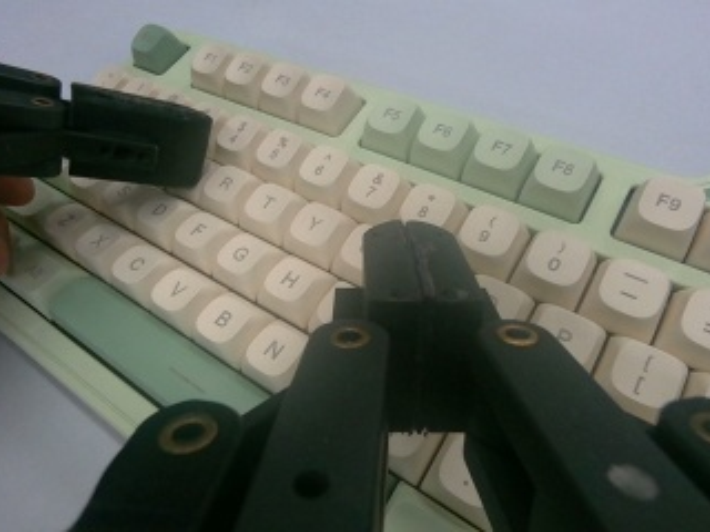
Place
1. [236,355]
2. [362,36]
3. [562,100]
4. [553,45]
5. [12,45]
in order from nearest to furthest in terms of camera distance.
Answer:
[236,355] → [562,100] → [553,45] → [362,36] → [12,45]

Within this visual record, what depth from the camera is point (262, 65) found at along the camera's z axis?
183mm

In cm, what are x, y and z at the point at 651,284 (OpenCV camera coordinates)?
(7.1, 0.5, 11.4)

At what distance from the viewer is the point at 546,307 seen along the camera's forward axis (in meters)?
0.119

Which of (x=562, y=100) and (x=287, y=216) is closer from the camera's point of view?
(x=287, y=216)

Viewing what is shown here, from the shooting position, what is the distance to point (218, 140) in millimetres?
170

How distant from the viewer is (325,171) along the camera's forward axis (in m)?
0.152

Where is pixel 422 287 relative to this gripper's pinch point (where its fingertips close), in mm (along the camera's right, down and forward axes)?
(-2, -3, -40)

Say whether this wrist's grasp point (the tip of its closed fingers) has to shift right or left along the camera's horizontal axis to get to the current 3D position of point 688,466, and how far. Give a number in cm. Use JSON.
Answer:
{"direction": "right", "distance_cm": 2.4}

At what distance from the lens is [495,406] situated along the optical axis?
64 mm

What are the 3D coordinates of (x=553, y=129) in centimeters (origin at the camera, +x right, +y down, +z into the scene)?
(8.2, -5.6, 19.6)

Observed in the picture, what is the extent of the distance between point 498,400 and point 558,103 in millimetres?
180

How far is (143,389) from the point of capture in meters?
0.133

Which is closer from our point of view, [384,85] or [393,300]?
[393,300]

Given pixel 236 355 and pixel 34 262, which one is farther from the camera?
pixel 34 262

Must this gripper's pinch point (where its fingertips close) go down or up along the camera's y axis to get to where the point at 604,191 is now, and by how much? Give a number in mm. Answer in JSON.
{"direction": "up", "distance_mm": 28}

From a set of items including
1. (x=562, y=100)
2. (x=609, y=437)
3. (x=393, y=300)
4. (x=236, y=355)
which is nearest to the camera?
(x=609, y=437)

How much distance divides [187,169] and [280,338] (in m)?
0.065

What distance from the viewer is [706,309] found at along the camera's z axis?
108mm

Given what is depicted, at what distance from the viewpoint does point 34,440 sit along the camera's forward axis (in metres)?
0.154

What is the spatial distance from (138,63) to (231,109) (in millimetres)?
61

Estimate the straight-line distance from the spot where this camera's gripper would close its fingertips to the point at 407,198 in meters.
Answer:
0.039

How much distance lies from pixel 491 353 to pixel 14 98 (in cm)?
12.9

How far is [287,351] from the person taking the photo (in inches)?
4.95

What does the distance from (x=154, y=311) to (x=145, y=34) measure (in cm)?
13.5

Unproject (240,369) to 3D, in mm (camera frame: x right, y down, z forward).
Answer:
(-30, 28, 130)

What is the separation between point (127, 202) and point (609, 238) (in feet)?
0.496
